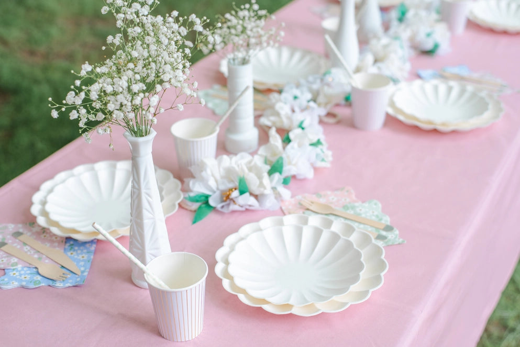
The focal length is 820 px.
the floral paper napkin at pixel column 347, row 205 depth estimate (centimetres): 129.7
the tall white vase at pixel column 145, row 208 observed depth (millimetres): 1110
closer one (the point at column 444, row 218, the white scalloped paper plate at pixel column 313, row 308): white scalloped paper plate at pixel column 313, row 308
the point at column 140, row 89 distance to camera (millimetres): 1029
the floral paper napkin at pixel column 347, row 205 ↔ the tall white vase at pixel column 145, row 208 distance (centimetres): 34.8
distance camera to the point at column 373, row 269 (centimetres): 113.9
